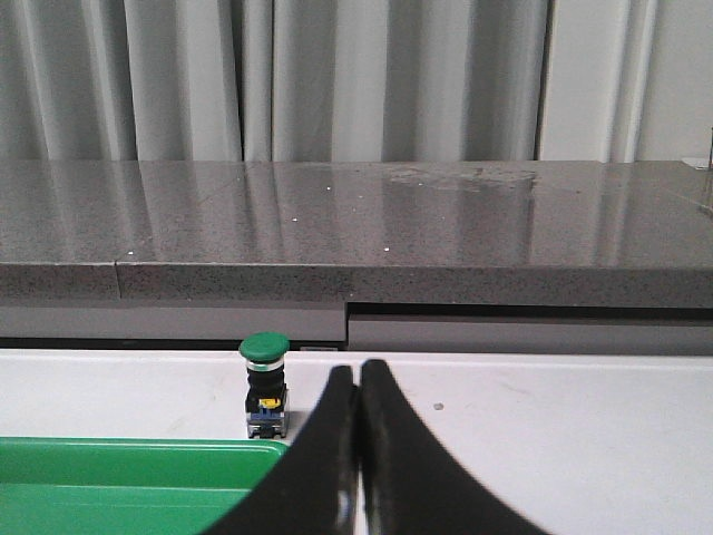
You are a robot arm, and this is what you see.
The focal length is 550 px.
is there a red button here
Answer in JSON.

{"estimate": false}

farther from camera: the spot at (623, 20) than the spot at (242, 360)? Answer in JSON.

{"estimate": true}

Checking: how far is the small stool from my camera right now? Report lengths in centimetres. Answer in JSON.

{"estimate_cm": null}

